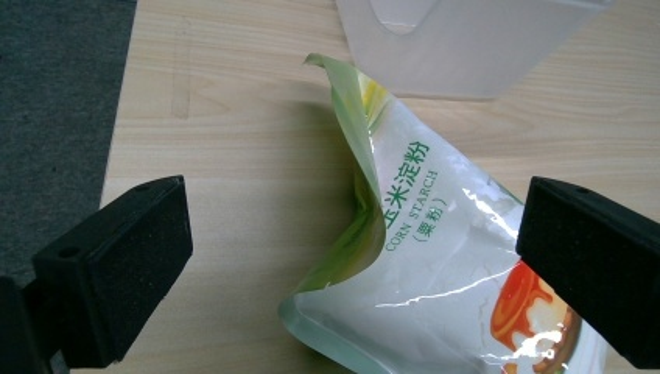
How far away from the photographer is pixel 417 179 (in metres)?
0.17

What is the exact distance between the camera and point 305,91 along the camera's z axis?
229 mm

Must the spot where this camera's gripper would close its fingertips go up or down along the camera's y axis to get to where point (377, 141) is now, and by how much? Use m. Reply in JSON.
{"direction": "up", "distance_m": 0.027}

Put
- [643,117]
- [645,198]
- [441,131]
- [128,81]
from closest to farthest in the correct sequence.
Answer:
1. [128,81]
2. [441,131]
3. [645,198]
4. [643,117]

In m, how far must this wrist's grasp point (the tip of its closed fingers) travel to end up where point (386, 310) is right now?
0.05

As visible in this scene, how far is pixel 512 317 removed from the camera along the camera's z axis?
134 mm

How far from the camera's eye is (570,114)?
29.8cm

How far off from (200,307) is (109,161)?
8.9cm

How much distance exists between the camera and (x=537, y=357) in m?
0.13

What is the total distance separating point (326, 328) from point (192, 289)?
6.4cm

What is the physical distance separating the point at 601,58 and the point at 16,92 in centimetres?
119.9

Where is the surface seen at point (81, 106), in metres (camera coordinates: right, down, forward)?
(-0.652, -0.211, 0.879)

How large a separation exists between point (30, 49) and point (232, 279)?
117.0cm

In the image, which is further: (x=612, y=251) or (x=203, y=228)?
(x=203, y=228)

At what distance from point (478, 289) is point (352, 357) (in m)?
0.06

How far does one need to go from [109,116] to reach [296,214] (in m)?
0.93

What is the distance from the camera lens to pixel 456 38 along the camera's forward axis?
0.658 ft

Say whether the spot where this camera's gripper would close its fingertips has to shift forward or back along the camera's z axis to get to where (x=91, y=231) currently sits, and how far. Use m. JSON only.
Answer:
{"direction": "back", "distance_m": 0.049}

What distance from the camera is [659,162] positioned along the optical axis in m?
0.30

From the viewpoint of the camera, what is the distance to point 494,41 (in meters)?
0.21

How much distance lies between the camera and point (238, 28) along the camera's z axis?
24.2cm

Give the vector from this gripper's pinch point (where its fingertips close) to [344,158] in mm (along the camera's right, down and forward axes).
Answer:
(-1, -20, 98)

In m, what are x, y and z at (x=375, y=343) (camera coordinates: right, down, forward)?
(0.018, 0.060, 0.130)

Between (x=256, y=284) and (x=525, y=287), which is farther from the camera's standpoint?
(x=256, y=284)

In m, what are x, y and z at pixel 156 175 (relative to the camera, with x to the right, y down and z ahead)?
(-0.089, -0.006, 0.173)

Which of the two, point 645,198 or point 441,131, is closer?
point 441,131

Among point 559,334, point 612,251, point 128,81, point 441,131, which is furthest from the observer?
point 441,131
